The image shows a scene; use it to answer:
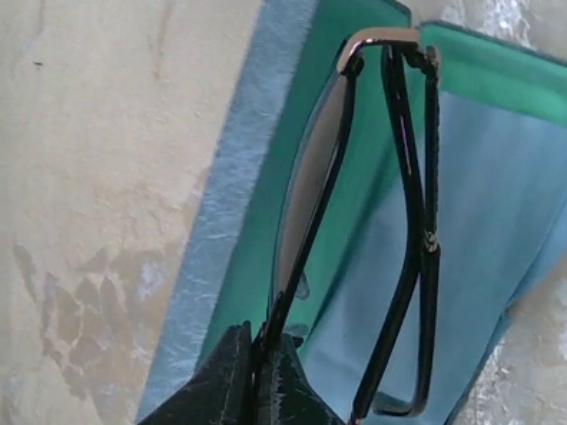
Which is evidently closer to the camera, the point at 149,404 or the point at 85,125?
the point at 149,404

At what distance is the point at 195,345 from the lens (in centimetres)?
17.9

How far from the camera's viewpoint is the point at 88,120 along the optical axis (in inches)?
12.03

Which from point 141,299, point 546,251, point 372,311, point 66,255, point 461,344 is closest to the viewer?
point 546,251

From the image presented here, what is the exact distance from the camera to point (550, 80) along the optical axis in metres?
0.191

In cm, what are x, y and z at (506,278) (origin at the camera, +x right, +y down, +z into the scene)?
(7.3, 2.2, 19.8)

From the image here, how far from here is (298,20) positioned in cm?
15.3

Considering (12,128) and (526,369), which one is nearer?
(526,369)

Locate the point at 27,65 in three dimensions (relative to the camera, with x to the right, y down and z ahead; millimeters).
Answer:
(-132, -76, 322)

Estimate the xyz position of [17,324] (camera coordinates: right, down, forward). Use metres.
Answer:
(-0.151, 0.064, 0.348)

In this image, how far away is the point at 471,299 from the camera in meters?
0.208

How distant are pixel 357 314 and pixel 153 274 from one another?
0.110 meters

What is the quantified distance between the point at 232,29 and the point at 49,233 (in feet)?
0.495

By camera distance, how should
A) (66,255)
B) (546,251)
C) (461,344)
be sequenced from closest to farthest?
(546,251), (461,344), (66,255)

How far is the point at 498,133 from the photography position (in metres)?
0.207

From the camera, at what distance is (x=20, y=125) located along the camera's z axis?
13.00 inches

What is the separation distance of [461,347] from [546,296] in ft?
0.111

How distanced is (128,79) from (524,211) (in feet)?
0.614

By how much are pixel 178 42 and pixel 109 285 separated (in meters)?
0.124

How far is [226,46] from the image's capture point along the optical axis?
262 mm

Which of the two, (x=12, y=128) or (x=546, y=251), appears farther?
(x=12, y=128)

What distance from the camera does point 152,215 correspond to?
291mm

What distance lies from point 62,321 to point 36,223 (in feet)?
0.177
